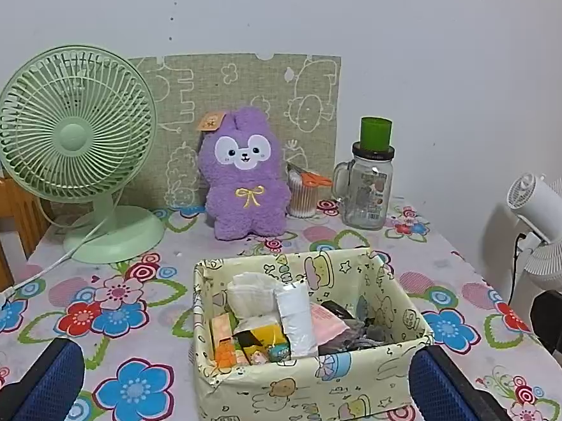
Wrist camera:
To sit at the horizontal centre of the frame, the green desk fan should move right.
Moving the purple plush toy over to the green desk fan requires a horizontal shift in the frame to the left.
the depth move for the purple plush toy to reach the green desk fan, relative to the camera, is closer
